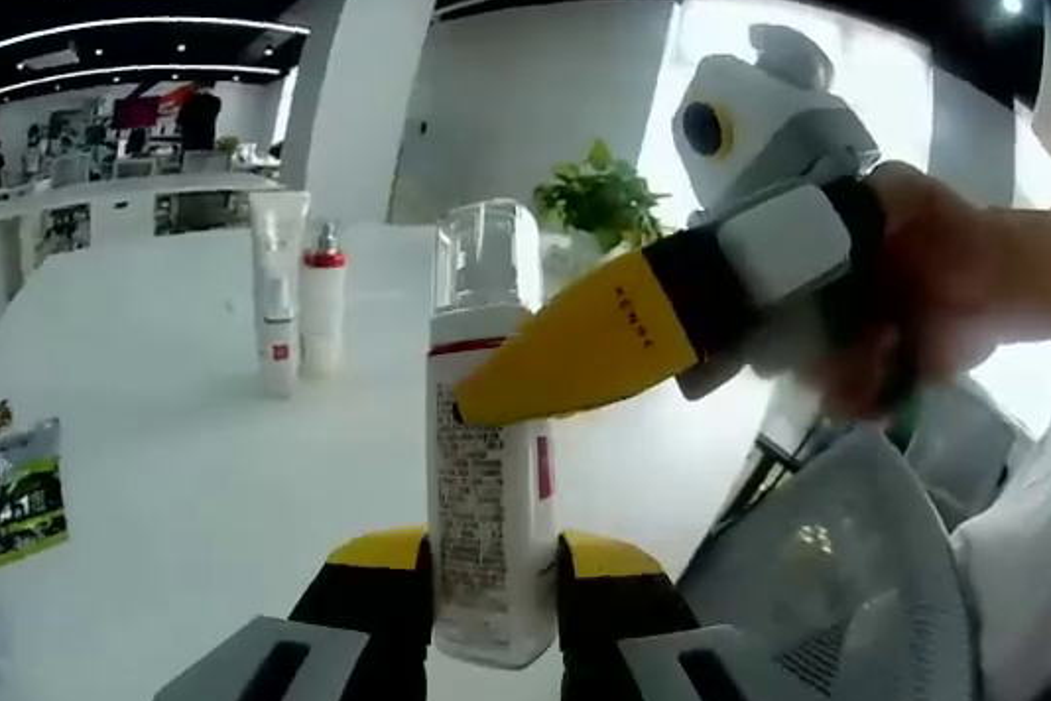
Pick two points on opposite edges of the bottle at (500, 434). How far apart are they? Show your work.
Actual span ≈ 2.8 cm
Endpoints: (428, 437), (552, 432)
Span in the image = √((552 - 428)² + (437 - 432)²) = 124 px
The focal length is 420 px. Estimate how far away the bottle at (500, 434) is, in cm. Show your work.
Distance from the camera = focal length · actual span / span in the image = 420 · 2.8 / 124 = 9.5 cm
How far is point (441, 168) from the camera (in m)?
3.192
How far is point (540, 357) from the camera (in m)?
0.078
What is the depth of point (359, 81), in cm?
224.2
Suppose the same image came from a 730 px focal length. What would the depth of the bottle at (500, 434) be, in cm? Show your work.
Distance from the camera = focal length · actual span / span in the image = 730 · 2.8 / 124 = 16.5 cm
